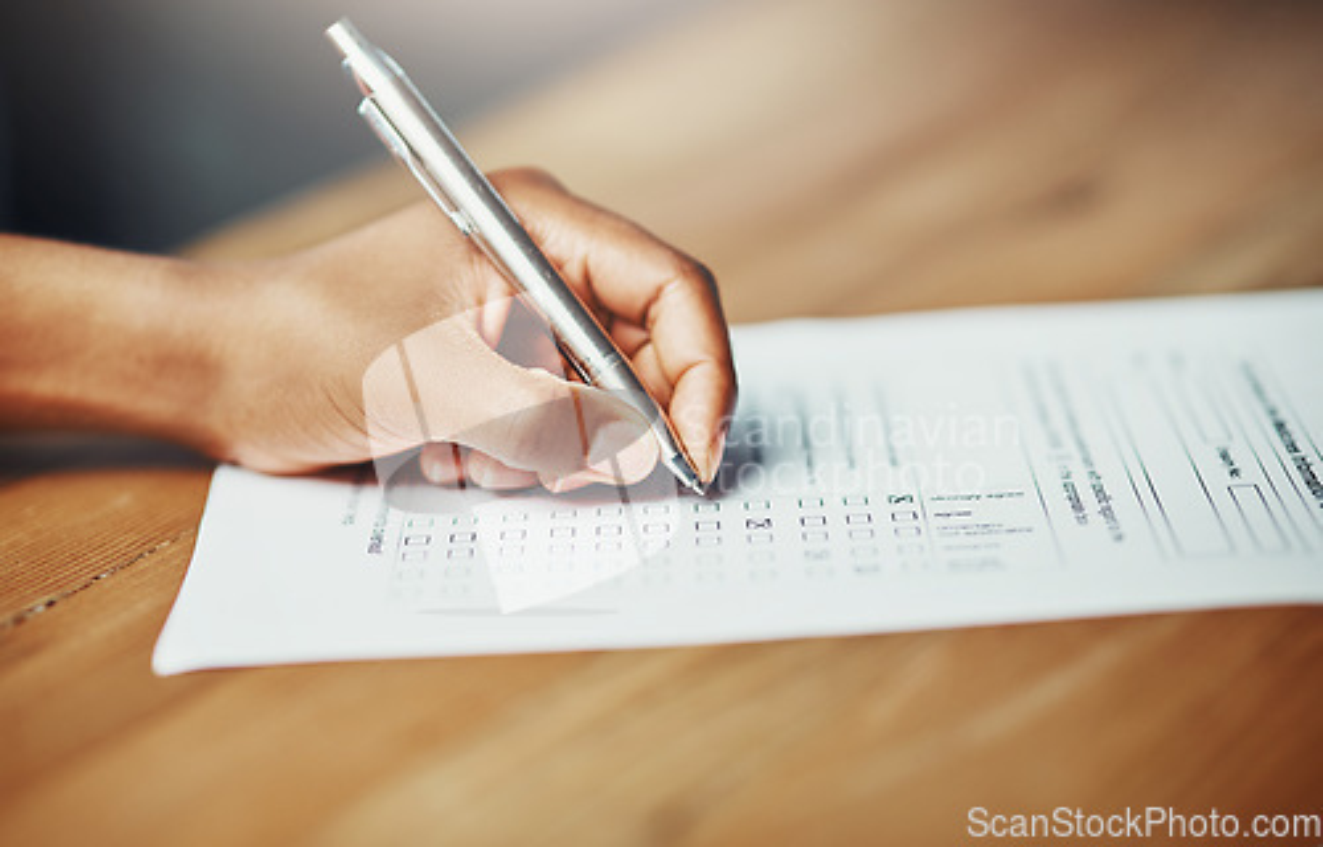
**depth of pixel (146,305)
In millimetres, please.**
It's about 419 mm away.

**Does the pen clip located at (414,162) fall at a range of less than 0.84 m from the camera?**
Yes

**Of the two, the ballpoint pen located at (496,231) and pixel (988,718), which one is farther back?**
The ballpoint pen located at (496,231), it's more distant.

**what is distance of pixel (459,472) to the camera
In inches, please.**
15.4 in or so.

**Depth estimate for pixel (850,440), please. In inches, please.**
Roughly 15.8 in.

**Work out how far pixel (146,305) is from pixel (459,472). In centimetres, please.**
9.2 cm or so.

